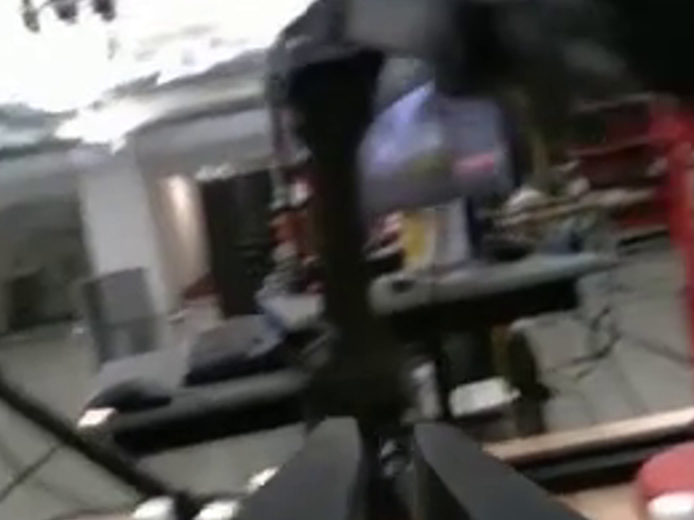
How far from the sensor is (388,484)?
2.499 ft

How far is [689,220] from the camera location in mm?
672

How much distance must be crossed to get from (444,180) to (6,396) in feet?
2.228

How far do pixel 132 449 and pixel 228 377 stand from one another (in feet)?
0.615

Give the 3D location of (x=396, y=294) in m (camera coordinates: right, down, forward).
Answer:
(0.071, 0.052, 1.273)

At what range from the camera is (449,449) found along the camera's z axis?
3.77 inches

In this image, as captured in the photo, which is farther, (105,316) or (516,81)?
(105,316)

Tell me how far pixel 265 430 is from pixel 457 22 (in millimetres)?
826

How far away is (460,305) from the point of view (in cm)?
123.3

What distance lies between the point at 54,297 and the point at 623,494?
4.750 metres

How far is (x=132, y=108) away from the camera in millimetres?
5100

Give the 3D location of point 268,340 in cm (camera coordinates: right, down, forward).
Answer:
(-12.1, 12.3, 131.8)

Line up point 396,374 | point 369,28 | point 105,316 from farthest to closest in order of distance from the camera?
point 105,316, point 396,374, point 369,28

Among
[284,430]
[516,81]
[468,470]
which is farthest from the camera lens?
[284,430]

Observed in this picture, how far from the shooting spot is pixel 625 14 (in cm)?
28.6

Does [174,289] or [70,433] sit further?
[174,289]

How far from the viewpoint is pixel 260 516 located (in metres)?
0.077

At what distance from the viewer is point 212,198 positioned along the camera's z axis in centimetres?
486.5

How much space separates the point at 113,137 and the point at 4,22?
870mm

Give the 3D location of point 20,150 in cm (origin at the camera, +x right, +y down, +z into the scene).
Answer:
(-190.3, -63.3, 500.1)

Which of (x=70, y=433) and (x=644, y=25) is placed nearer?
(x=644, y=25)

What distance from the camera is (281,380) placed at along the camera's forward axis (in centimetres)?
117.6

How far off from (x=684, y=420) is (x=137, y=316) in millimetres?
4319
